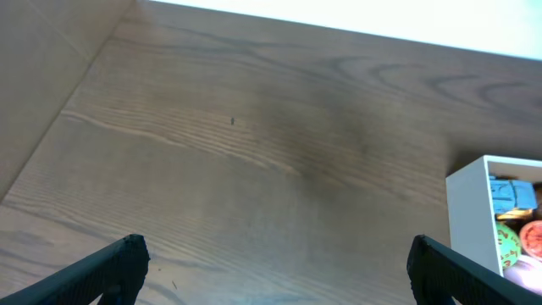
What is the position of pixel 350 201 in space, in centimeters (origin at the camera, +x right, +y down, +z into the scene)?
(13.0, 8.1, 46.1)

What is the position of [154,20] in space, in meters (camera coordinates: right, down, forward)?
(-0.285, -0.318, 0.658)

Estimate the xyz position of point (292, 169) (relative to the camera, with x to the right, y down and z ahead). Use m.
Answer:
(0.035, 0.030, 0.489)

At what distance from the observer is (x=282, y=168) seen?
491 millimetres

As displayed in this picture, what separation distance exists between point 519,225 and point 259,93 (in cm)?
46.8

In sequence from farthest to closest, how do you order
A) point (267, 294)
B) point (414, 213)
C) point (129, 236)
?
1. point (414, 213)
2. point (267, 294)
3. point (129, 236)

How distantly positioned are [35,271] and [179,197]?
259 millimetres

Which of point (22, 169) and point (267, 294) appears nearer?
point (267, 294)

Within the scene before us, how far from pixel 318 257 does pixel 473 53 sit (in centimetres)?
51.8

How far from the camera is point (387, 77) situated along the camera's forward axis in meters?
0.551

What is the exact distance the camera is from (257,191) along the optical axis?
1.566 feet

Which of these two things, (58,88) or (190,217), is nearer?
(190,217)

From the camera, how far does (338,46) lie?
590mm

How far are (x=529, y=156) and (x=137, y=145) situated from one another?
0.707 metres

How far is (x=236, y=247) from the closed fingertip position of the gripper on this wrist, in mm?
373

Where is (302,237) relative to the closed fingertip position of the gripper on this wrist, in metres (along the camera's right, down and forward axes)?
(0.050, 0.103, 0.348)

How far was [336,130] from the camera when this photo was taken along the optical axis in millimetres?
514

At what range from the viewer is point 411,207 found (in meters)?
0.450

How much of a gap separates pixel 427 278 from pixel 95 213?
0.539 metres

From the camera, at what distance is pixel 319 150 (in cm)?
50.0

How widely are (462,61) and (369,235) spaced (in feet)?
1.353

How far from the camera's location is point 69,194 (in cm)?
49.8

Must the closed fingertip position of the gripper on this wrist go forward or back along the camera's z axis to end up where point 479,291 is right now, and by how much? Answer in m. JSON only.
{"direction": "back", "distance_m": 0.030}

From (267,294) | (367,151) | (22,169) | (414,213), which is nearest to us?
(267,294)

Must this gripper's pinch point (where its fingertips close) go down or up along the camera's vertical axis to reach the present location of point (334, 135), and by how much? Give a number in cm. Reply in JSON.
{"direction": "up", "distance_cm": 6.6}

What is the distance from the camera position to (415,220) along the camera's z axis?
441 mm
